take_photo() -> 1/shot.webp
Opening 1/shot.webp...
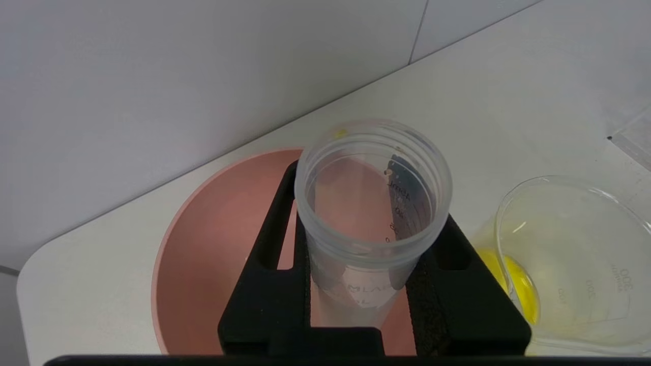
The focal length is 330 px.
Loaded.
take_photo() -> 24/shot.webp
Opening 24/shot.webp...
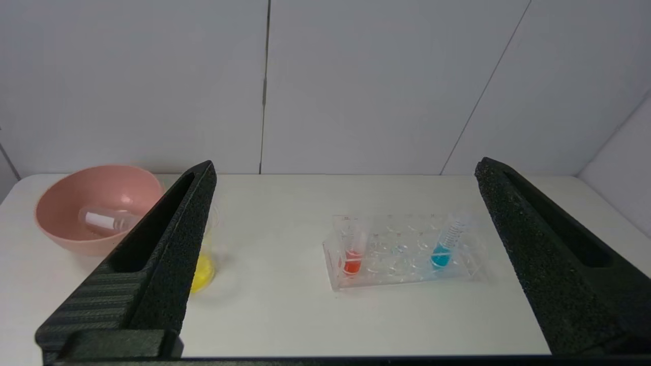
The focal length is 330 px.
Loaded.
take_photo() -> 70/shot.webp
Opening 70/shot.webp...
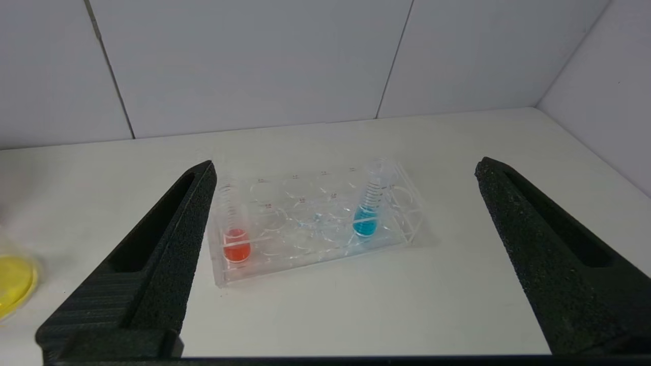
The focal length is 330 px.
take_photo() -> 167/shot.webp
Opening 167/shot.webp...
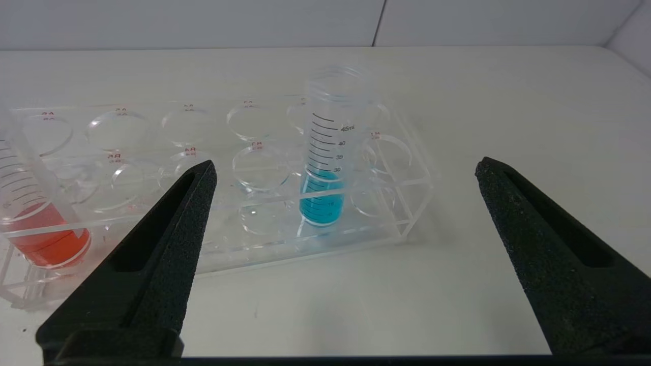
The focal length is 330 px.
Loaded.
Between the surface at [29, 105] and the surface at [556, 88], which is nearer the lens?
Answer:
surface at [29, 105]
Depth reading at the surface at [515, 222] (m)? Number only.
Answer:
0.093
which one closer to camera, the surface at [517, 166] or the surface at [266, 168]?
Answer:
surface at [266, 168]
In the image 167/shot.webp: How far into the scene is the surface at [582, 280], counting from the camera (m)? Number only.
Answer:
0.069
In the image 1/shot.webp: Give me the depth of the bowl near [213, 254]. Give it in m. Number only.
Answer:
0.214
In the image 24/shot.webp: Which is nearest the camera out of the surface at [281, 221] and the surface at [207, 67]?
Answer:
surface at [207, 67]
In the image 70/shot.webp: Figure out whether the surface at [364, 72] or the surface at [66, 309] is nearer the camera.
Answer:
surface at [66, 309]
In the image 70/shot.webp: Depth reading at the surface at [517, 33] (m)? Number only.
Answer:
0.557
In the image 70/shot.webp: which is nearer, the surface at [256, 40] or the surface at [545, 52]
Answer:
surface at [256, 40]
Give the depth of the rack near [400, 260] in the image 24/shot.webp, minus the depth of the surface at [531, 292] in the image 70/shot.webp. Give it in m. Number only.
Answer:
0.445
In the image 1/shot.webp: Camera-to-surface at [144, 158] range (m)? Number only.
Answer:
0.244
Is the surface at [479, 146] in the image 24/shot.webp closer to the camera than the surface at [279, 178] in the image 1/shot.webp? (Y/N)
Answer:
N
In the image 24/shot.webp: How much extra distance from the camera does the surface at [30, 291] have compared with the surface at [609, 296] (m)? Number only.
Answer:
0.352
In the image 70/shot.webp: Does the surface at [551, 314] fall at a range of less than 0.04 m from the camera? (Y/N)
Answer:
N
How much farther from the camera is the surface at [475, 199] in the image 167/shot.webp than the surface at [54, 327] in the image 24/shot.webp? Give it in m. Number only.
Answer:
0.226
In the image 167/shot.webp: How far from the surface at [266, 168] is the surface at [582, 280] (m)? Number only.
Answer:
0.228
